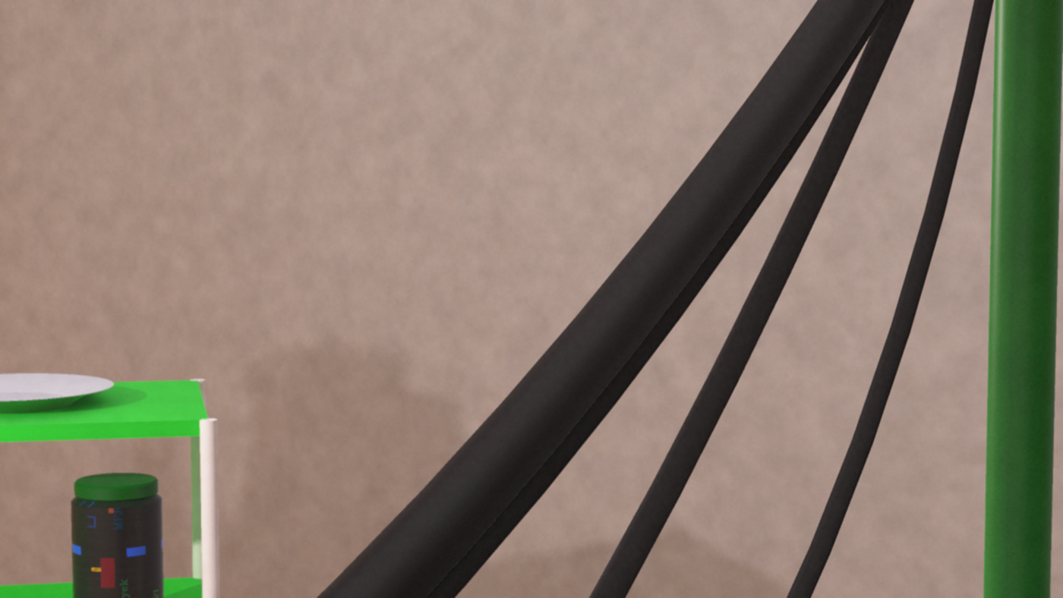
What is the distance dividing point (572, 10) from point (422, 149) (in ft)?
1.311

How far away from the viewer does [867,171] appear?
329.2 centimetres

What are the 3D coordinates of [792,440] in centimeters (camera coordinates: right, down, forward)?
(42.1, 22.8, 340.2)

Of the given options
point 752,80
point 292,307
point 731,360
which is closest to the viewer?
point 731,360

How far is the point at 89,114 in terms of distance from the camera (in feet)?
13.879

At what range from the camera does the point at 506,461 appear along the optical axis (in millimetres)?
337

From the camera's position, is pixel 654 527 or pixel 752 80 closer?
pixel 654 527

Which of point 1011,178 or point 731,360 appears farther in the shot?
point 1011,178

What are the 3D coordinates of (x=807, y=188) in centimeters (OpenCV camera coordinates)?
(5.7, -2.3, 43.4)

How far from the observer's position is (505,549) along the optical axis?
3739 mm

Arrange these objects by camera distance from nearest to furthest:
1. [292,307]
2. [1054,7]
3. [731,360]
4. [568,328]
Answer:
[568,328]
[731,360]
[1054,7]
[292,307]

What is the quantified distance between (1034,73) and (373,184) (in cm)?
333.9

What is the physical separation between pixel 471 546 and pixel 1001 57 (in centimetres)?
26.3

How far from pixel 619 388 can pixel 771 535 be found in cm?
311.4

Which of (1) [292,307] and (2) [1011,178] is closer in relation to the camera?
(2) [1011,178]

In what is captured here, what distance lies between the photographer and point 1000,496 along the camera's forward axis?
54.3cm

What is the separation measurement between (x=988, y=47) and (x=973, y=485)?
66.7cm

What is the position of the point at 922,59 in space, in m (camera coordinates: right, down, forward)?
(0.597, -0.366, 3.226)

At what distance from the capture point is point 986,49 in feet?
10.392

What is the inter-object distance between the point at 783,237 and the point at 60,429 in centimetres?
161.7

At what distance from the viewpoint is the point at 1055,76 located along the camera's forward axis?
0.533m

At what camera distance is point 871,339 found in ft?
10.861

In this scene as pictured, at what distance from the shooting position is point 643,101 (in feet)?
11.511
